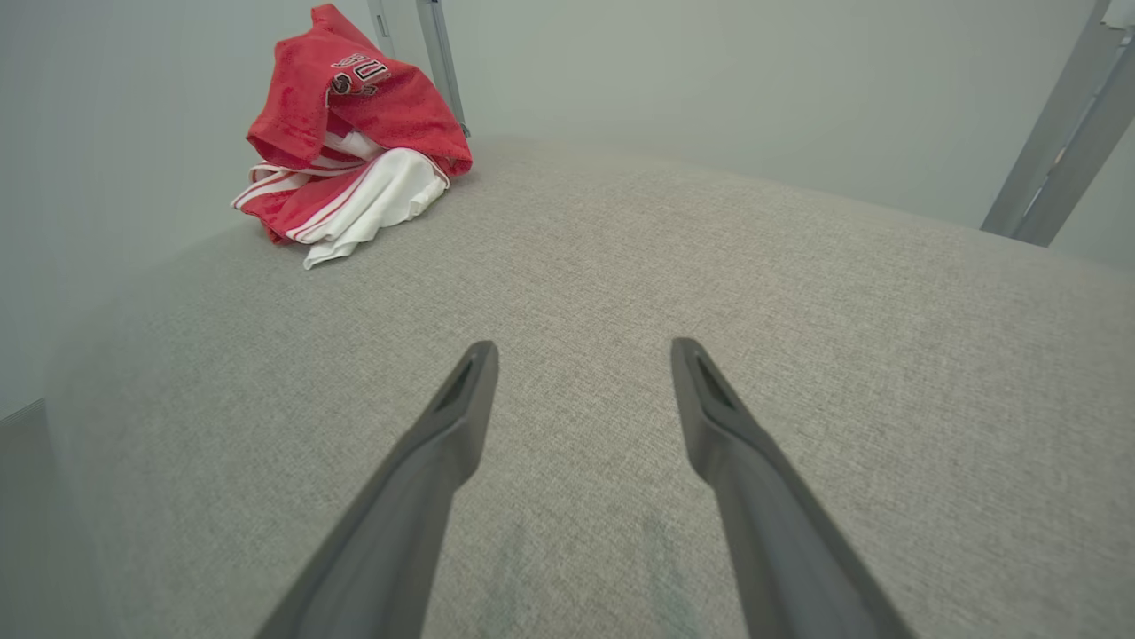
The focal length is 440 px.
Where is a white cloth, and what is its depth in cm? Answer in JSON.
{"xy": [400, 185], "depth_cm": 32.8}
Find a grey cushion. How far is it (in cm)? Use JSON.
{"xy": [919, 344], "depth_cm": 19.6}
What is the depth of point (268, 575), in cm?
16.0
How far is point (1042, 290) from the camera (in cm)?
22.4
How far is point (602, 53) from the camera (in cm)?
70.0
